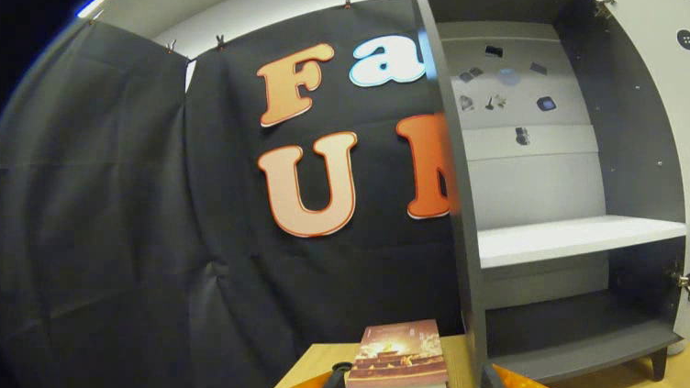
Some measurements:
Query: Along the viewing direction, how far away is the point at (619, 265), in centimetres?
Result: 39.7 cm.
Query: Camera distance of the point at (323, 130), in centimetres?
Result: 89.4 cm.
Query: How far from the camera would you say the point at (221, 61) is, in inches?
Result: 39.8 in.
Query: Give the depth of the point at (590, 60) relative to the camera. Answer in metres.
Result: 0.425 m.
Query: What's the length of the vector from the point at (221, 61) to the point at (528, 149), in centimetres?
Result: 114.2 cm.
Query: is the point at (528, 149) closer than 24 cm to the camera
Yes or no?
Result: No.
